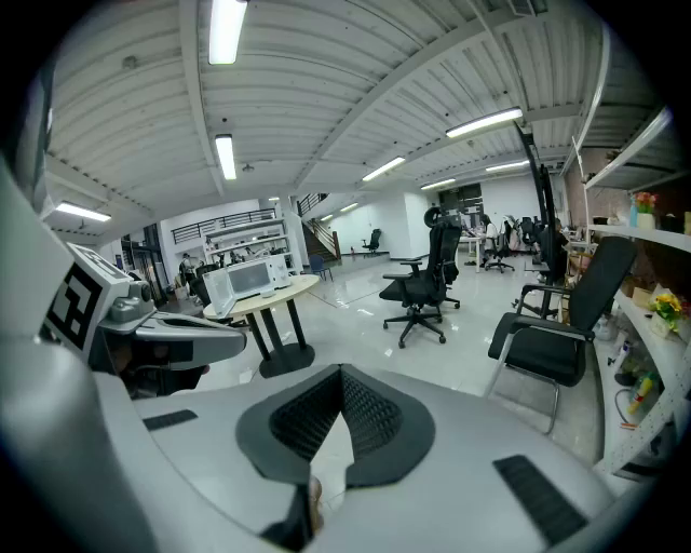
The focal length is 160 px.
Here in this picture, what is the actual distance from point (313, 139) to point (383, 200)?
370.8 centimetres

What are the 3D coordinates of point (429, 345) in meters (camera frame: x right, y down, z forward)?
(0.820, 0.548, 1.385)

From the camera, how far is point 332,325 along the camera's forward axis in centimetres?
210.8

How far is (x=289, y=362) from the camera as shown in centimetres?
150.3

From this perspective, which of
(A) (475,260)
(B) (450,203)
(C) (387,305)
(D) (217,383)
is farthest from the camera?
(B) (450,203)

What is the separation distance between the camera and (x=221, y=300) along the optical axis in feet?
2.713

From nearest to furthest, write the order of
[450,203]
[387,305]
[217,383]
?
1. [217,383]
2. [387,305]
3. [450,203]

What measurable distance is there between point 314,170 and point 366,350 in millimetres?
3778

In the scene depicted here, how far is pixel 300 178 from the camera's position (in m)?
3.688

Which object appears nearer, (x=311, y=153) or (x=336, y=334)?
(x=336, y=334)

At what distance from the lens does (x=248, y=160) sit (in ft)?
7.374

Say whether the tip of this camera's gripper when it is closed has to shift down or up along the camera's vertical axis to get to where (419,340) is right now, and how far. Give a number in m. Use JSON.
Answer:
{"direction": "down", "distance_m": 0.477}

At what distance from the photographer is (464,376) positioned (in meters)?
0.946

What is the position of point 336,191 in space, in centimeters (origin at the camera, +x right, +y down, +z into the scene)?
(-15.4, -293.5, 468.8)

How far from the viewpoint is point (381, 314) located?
216.5 centimetres

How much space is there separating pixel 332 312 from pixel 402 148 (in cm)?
377.9

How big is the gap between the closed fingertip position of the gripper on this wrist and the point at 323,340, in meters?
1.794

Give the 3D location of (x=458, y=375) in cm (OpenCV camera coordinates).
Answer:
(86.4, 65.6, 97.8)

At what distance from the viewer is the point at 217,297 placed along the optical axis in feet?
2.448

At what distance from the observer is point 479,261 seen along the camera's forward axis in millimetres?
3258

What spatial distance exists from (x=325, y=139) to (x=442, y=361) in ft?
11.873

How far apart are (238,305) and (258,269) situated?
0.335m

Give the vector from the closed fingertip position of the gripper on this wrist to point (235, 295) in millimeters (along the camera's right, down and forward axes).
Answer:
(-769, 13, 989)

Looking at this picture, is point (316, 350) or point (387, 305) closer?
point (316, 350)

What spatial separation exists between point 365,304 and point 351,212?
5126 mm

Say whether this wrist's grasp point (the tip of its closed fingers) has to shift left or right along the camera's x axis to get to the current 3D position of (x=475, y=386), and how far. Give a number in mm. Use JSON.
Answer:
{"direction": "right", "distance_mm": 931}
